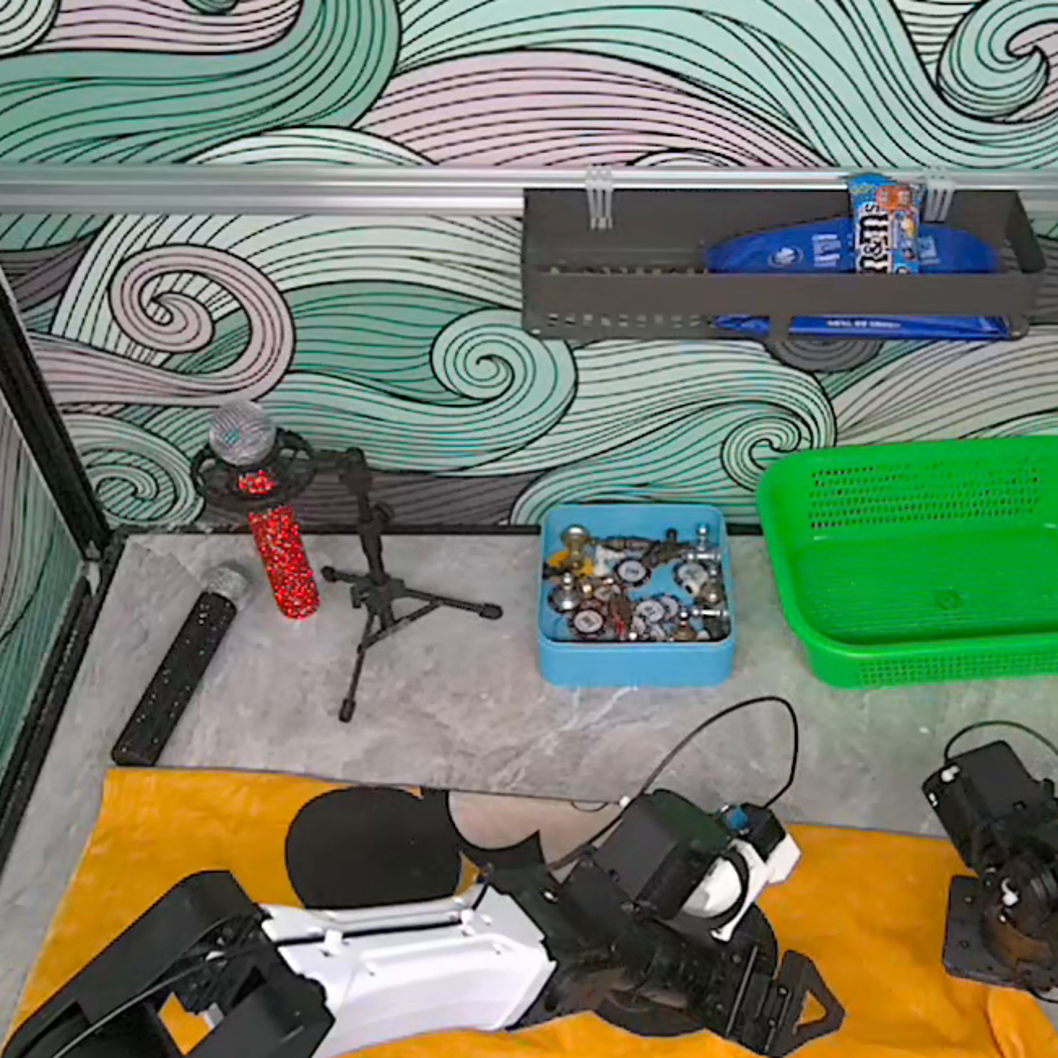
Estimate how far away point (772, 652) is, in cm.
113.3
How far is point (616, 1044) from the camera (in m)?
0.88
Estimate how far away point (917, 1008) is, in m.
0.90
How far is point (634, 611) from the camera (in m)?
1.16
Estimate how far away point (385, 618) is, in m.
1.13
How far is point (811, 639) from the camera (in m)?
1.03
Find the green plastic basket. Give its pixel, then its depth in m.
(985, 561), 1.197 m
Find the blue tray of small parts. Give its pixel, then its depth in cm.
(641, 595), 117.3 cm
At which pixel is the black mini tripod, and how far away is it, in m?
(382, 600), 1.093 m
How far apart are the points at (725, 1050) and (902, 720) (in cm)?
36.0
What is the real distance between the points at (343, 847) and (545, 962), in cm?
39.3
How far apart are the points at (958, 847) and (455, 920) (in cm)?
33.6
